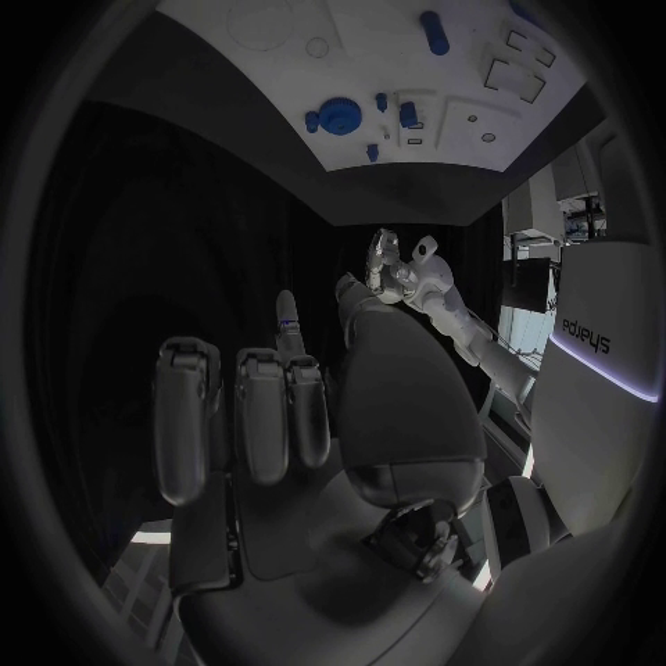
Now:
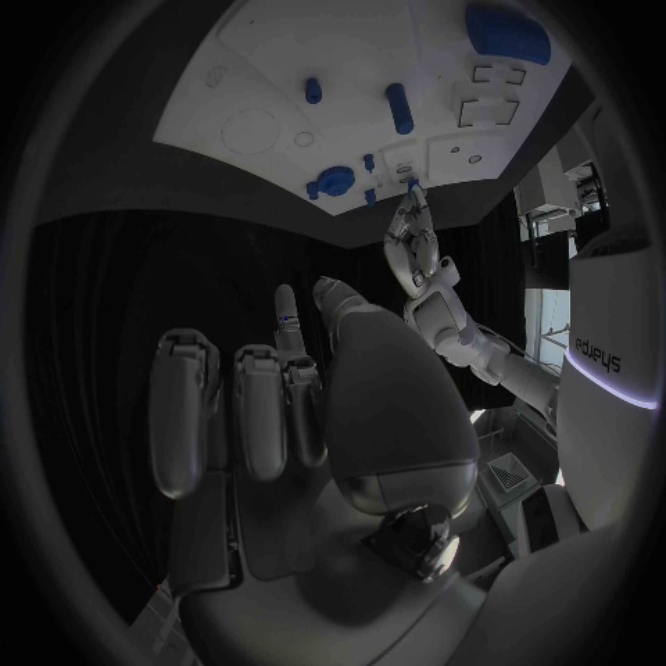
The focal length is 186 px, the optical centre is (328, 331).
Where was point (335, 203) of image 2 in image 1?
[332, 149]
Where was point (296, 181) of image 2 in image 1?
[295, 104]
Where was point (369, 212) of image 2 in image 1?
[365, 183]
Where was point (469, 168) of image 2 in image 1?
[480, 148]
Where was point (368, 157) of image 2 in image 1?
[381, 97]
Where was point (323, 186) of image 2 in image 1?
[325, 118]
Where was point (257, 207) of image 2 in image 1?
[245, 133]
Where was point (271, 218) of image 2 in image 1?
[257, 155]
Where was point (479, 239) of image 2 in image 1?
[463, 249]
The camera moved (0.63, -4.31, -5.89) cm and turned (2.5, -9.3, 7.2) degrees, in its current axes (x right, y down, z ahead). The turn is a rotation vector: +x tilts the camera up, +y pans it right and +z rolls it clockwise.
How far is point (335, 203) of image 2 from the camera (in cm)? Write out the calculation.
Match in image 1: (332, 149)
Lens distortion: too large to triangulate
Estimated depth ≈ 36.3 cm
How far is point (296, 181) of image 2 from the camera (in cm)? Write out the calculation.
Match in image 1: (295, 104)
Lens distortion: too large to triangulate
Estimated depth ≈ 25.6 cm
